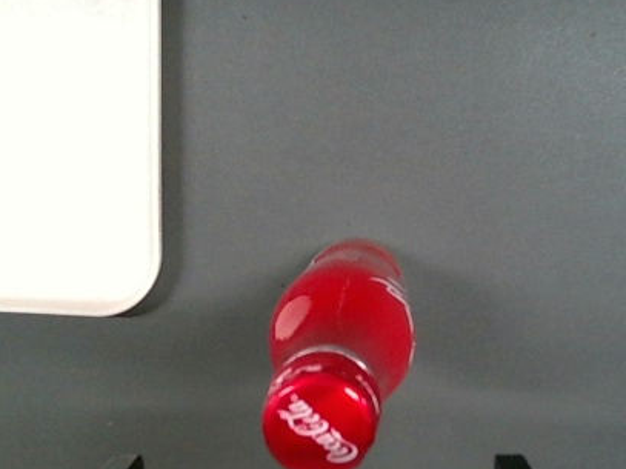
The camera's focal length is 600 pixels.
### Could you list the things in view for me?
I can see a red Coca-Cola bottle, part of a white flat object with a rounded corner, a grey surface, and small dark tips at the bottom edge.

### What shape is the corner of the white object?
The corner of the white object is rounded.

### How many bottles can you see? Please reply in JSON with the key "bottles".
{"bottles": 1}

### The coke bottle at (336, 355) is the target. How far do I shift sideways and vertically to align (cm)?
0.6 cm to the right / 3.1 cm up

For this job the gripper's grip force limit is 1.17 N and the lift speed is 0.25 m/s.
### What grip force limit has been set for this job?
The grip force limit is set to 1.17 N.

